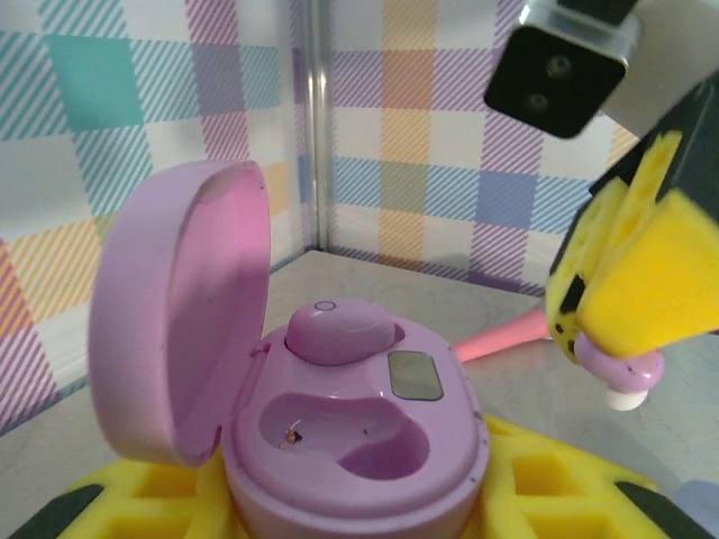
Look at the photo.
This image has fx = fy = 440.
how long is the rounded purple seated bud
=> 21mm
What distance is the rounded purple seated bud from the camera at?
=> 79mm
